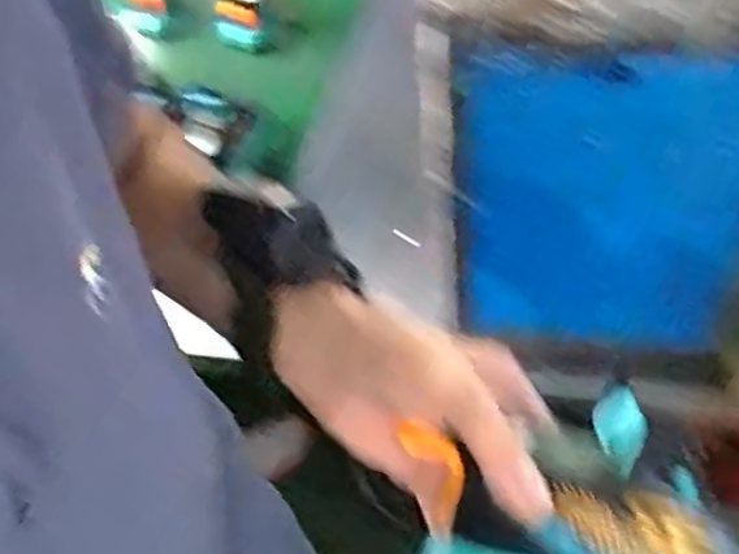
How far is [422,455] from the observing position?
0.362 meters

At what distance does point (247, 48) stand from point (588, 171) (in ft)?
2.886

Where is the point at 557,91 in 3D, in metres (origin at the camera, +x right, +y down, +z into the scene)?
(0.149, -0.146, 0.610)

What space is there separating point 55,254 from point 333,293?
0.145m

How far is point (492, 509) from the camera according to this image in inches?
12.68

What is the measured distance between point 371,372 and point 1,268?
16.7cm

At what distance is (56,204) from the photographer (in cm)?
24.5

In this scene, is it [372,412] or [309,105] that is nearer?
[372,412]

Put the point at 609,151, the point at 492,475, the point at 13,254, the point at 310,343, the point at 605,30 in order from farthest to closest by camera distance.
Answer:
the point at 609,151 > the point at 605,30 > the point at 310,343 > the point at 492,475 > the point at 13,254

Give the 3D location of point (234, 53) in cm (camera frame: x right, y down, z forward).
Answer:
(-23.2, -38.7, 137.7)

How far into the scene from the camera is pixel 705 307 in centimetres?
74.1

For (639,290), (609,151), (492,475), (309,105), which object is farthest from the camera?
(309,105)

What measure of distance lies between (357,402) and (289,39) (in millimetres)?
1172

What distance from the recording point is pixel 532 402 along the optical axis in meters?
0.366

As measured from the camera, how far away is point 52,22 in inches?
9.83

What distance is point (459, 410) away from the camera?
1.104ft

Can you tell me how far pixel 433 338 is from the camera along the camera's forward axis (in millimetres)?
353

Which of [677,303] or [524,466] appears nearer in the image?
[524,466]

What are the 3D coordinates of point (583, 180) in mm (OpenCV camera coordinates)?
(190, -86, 682)

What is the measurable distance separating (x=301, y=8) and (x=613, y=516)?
127.2 centimetres

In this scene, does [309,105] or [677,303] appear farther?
[309,105]

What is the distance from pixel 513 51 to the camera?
0.592 metres

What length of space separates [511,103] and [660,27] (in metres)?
0.131
